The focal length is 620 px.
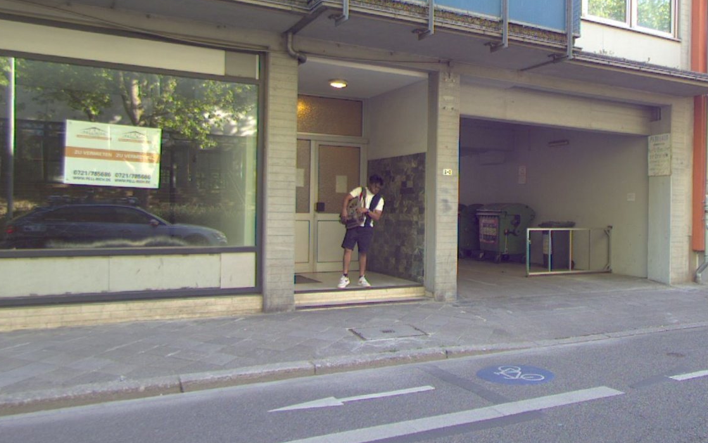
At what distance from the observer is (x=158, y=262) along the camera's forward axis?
7991 mm

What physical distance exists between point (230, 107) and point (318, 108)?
2.11 m

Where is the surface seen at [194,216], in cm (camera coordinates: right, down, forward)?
(-310, -11, 1282)

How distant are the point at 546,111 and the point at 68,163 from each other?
7532 mm

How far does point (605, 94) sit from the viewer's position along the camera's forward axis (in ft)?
36.1

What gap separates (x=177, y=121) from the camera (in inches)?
520

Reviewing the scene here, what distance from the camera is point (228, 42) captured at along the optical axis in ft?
26.5

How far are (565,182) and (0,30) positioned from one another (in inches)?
446

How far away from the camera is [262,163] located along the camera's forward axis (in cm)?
833

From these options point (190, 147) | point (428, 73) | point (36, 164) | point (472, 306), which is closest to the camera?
point (472, 306)

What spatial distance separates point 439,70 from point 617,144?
219 inches

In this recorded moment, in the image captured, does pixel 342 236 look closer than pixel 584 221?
Yes

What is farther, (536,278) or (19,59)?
(536,278)

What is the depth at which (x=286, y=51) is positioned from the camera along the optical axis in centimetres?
837

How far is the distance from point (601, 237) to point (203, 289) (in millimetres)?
8896

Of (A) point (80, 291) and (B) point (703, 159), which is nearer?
(A) point (80, 291)

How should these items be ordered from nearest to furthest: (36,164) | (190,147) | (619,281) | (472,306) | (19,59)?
(19,59) → (472,306) → (619,281) → (190,147) → (36,164)

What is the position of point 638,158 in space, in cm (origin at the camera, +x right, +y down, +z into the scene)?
(587, -124, 1224)

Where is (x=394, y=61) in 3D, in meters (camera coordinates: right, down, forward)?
(0.61, -2.25, 9.07)

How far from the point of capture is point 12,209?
19847mm

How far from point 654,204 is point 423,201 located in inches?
208

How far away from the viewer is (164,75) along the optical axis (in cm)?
819

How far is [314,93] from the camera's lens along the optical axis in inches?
442
